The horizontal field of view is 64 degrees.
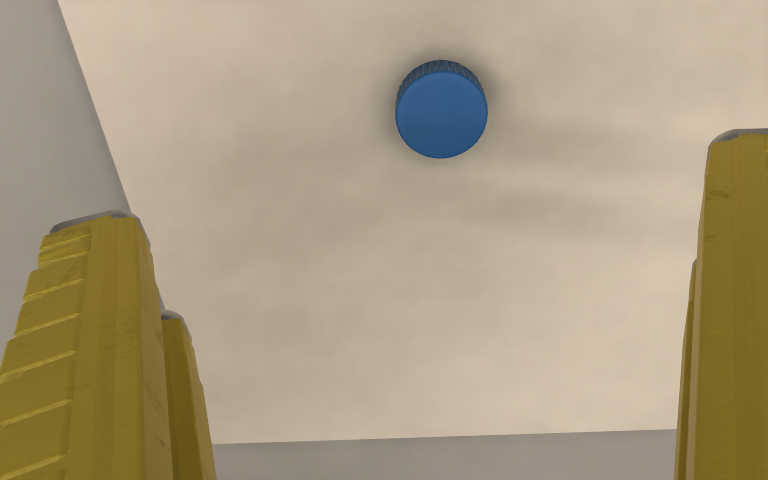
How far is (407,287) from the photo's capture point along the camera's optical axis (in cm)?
28.6

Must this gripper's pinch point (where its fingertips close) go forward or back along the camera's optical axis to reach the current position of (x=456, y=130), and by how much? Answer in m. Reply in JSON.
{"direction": "forward", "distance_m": 0.082}

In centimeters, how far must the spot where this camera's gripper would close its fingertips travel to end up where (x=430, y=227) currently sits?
12.3

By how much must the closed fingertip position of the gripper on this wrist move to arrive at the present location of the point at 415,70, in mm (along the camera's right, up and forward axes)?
(3, 66, 84)

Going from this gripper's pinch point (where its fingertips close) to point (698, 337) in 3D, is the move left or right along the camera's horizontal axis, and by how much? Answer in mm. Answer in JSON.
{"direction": "right", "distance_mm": 34}

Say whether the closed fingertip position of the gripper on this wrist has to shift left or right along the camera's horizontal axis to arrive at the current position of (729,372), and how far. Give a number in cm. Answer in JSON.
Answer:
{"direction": "right", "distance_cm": 3.4}

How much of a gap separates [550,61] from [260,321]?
0.576 ft

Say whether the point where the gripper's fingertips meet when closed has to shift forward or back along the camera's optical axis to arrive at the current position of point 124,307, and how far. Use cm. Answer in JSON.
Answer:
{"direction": "back", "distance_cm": 3.8}

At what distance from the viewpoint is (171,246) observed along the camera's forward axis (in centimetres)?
27.8

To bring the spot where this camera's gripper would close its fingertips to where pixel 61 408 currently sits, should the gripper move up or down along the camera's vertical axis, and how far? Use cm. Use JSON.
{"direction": "down", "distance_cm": 2.1}

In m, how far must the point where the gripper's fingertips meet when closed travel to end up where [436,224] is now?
0.122

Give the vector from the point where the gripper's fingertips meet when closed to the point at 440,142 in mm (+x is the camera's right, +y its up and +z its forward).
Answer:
(13, 39, 85)

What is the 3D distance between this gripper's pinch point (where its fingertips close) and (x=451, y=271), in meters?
0.136

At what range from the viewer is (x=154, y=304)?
12.3 cm

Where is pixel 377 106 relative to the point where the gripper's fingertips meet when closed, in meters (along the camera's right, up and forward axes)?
(-0.011, 0.054, 0.094)

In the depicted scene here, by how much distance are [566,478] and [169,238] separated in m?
0.268

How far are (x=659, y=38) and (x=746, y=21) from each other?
1.17 inches

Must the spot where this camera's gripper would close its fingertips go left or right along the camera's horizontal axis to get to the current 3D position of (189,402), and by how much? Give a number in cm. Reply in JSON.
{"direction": "left", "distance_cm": 4.9}

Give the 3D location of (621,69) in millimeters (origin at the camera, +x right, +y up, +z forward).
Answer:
(88, 63, 230)

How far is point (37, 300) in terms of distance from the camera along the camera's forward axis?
4.41 inches
